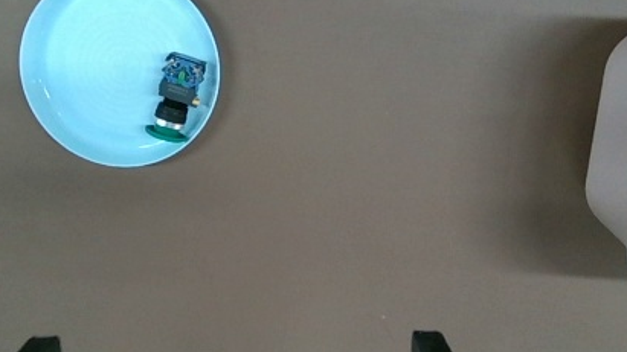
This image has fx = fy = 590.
need to line the fingers up with the light blue plate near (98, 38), which way, left or right?
A) right
B) left
Answer: B) left
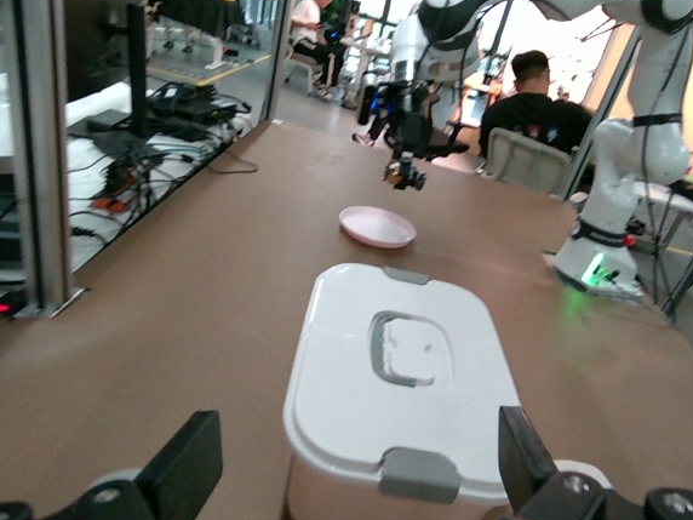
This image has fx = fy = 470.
need to line the fingers up with the box near (400, 386), which way, left or right?
A) left
B) right
Answer: B) right
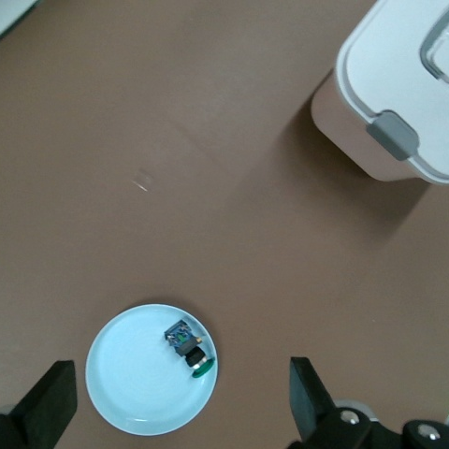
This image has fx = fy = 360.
need to line the fingers up with the light blue plate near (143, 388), which way, left or right?
A) left
B) right
Answer: A) left
